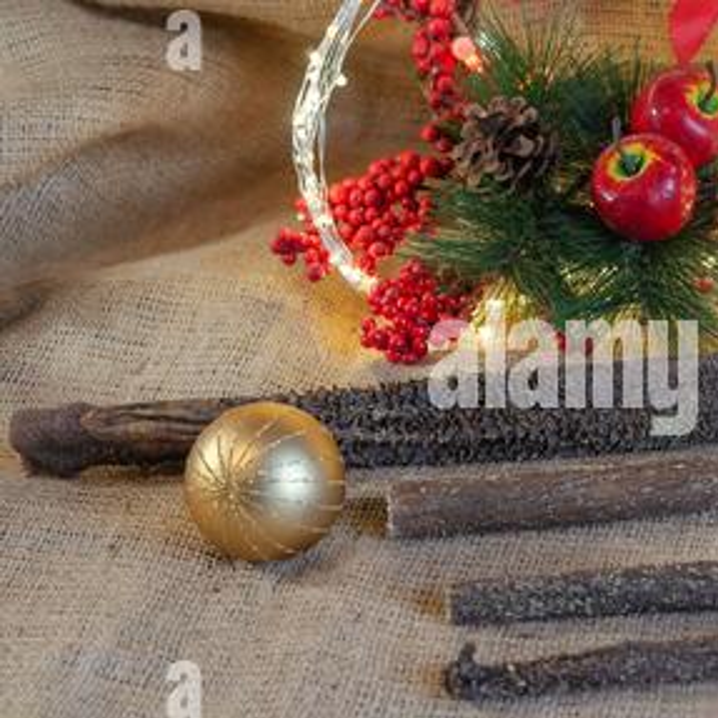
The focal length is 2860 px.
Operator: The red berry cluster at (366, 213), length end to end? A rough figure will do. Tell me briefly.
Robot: Maybe 8 cm.
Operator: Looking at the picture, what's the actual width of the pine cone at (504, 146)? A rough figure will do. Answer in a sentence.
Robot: My estimate is 4 cm.
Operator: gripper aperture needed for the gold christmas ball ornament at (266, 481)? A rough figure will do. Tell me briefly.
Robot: Close to 6 cm.
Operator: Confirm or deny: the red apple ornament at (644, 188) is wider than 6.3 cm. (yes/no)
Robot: No
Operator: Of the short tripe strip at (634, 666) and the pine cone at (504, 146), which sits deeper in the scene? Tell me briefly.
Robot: Farther: the pine cone
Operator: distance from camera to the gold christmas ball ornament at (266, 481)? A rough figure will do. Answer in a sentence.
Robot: Its depth is about 107 cm.
